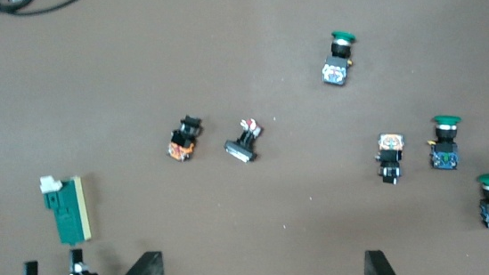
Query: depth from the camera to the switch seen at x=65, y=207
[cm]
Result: 62.3
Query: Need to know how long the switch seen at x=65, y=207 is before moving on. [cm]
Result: 12.4
